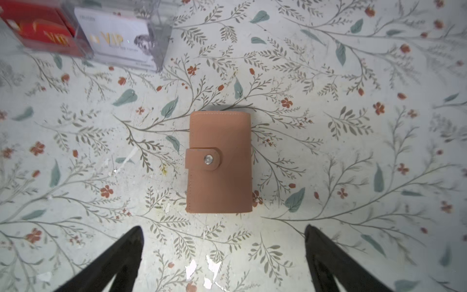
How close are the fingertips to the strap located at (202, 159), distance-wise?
9.1 cm
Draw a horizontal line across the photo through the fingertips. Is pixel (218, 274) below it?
yes
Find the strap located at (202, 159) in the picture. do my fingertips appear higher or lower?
lower
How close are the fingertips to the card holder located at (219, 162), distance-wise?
8.6 cm
